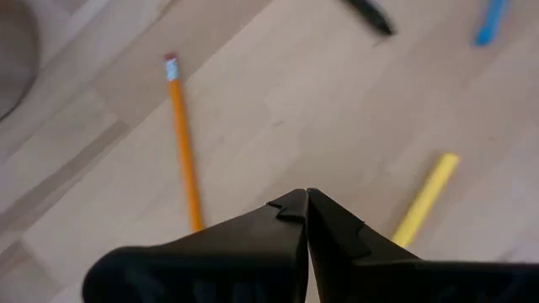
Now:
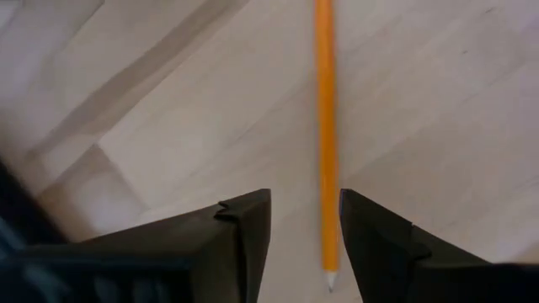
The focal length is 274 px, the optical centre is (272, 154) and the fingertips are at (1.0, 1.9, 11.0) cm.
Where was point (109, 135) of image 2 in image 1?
[30, 229]
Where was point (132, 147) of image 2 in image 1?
[50, 237]
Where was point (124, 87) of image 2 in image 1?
[45, 192]
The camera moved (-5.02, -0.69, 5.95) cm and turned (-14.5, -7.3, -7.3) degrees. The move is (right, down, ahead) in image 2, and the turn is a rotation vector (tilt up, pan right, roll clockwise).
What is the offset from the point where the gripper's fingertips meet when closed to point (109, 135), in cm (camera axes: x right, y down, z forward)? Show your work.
Match in image 1: (30, 229)
Lens distortion: small, but there's too little parallax to triangulate reliably
Depth ~ 12.7 cm
Right of the camera = (x - centre x) * depth / focal length = (109 - 272) * 12.7 / 274 = -7.6 cm
Down from the camera = (y - centre y) * depth / focal length = (135 - 154) * 12.7 / 274 = -0.9 cm
Offset = (right, down, depth) - fingertips = (-7.6, -0.9, 12.7) - (1.0, 1.9, 11.0) = (-8.6, -2.8, 1.7) cm
Between the fingers? no
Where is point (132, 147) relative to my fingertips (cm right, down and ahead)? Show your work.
Match in image 1: (50, 237)
Lens distortion: small
Without the rotation = (50, 237) rotated by (14.5, 7.3, 7.3) degrees = (104, 138)
Disparity in x = 104 - 132 = -28 px
Pixels from centre = 104 - 272 = -168 px
Depth = (focal length * move right - pixels from centre * move ahead) / disparity = (274 * (-5.02) - (-168) * 5.95) / (-28) = (-1375.48 - (-999.6)) / (-28) = -375.88 / (-28) = 13.4 cm
Right of the camera = (x - centre x) * depth / focal length = (132 - 272) * 13.4 / 274 = -6.8 cm
Down from the camera = (y - centre y) * depth / focal length = (147 - 154) * 13.4 / 274 = -0.3 cm
Offset = (right, down, depth) - fingertips = (-6.8, -0.3, 13.4) - (1.0, 1.9, 11.0) = (-7.8, -2.2, 2.4) cm
Between the fingers? no
